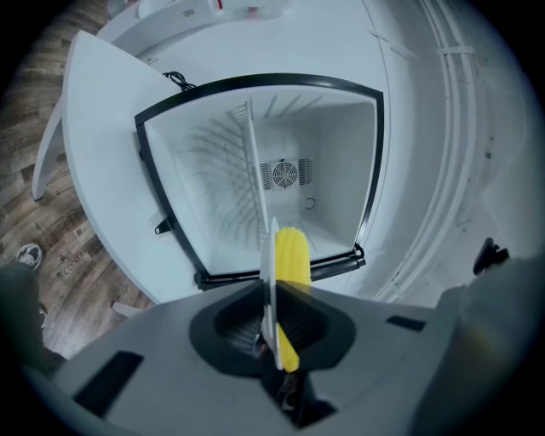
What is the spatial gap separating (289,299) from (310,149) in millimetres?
422

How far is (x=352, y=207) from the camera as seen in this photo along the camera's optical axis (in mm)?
305

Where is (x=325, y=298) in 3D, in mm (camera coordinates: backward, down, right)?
(-70, 51, 33)

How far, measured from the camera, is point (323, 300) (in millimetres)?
68

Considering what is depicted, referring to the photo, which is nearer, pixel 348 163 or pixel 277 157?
pixel 348 163

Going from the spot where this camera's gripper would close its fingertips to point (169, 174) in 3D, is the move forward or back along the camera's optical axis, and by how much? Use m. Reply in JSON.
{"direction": "forward", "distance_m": 0.092}

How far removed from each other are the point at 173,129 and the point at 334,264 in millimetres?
486

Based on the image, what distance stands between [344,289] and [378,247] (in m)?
1.06

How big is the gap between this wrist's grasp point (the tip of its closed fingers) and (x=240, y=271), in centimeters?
24.9

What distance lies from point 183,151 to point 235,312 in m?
0.33

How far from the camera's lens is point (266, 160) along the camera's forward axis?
386mm

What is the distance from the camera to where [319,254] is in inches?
13.32

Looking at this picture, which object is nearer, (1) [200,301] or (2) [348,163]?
(1) [200,301]

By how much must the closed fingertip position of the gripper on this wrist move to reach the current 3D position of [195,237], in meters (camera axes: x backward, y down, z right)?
(-0.164, -0.009, -0.191)

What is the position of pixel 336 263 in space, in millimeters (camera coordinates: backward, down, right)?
(-323, 125, 175)

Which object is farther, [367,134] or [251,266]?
[251,266]

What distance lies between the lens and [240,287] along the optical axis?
0.09 metres

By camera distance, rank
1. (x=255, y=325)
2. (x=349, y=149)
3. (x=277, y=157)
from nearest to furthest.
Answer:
(x=255, y=325) → (x=349, y=149) → (x=277, y=157)

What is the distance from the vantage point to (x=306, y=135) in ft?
1.17

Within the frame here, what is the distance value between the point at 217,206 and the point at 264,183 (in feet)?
0.59

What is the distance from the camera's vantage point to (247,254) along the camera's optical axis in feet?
1.20

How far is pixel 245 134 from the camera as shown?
334mm

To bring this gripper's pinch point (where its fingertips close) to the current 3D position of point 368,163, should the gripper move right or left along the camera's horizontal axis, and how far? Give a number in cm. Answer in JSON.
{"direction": "right", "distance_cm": 19.1}

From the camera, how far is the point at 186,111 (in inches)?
5.71

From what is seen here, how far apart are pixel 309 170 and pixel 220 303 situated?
0.44 metres

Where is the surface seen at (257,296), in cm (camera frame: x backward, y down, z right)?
(-9.7, 6.5, -1.3)

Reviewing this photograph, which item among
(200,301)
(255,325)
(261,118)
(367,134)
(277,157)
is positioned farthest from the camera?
(277,157)
